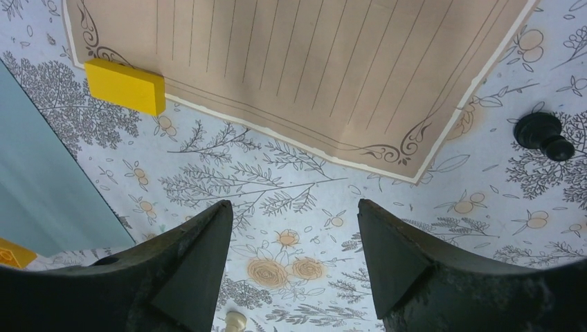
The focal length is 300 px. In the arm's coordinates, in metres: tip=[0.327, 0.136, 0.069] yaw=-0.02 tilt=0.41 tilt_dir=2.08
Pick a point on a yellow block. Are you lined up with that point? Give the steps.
Yellow block: pixel (131, 88)
Going straight down, the gripper lands at: (316, 149)
Error right in the picture: about -0.122 m
Error up in the picture: about 0.040 m
Picture right, in the arm's axes = (cos(yaw), sin(yaw)) = (cos(-0.02), sin(-0.02)) = (1.000, -0.020)
Picture up, in the arm's axes = (-sin(yaw), cos(yaw)) = (0.020, 1.000)
Move = error right * picture right + error up * picture up = -0.122 * (1.000, -0.020) + 0.040 * (0.020, 1.000) = (-0.121, 0.042) m
New position = tip + move = (0.327, 0.136) + (-0.121, 0.042) = (0.206, 0.178) m
Length of the move = sqrt((-0.121)^2 + 0.042^2) = 0.128 m
Lined up (within 0.02 m)? 0.128 >= 0.02, so no
